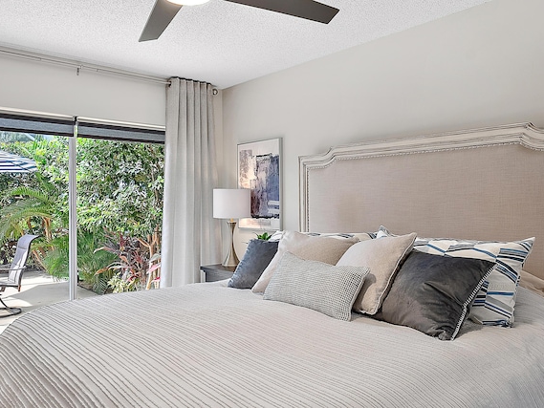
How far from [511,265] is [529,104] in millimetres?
1044

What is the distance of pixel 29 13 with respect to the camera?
2.84 meters

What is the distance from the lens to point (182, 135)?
4315mm

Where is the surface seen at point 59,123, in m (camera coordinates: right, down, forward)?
(-1.75, -0.66, 3.79)

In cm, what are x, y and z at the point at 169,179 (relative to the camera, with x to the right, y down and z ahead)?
(-95, -23, 424)

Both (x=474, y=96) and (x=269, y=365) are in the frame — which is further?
(x=474, y=96)

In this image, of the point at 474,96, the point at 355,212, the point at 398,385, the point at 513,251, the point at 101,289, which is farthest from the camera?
the point at 101,289

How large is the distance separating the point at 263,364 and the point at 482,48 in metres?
2.34

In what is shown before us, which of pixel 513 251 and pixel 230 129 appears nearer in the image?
pixel 513 251

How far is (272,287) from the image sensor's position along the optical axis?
236 centimetres

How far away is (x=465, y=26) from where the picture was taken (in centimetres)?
281

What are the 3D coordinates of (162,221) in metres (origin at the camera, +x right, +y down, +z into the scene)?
(-1.06, 0.17, 4.42)

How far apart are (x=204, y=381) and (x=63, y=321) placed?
3.36ft

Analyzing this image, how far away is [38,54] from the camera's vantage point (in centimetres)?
358

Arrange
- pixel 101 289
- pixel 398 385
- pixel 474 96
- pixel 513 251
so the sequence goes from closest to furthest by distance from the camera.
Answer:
pixel 398 385 → pixel 513 251 → pixel 474 96 → pixel 101 289

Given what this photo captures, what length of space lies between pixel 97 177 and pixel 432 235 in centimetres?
287

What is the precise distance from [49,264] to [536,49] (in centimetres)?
380

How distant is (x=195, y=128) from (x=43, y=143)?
4.38ft

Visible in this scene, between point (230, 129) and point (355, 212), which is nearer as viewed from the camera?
point (355, 212)

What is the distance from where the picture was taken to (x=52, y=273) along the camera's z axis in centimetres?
381

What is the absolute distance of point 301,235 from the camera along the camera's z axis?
108 inches

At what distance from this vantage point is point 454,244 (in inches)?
90.0

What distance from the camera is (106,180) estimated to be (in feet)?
13.5
